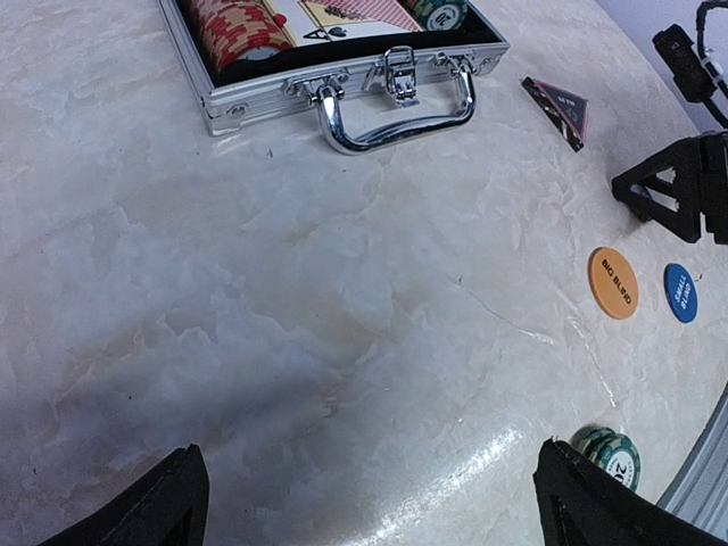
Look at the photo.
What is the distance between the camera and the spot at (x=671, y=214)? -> I'd say 21.1cm.
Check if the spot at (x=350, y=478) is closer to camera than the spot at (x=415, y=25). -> yes
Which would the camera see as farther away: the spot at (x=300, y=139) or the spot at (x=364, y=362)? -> The spot at (x=300, y=139) is further away.
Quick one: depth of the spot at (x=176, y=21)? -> It's roughly 16.7cm from the lens.
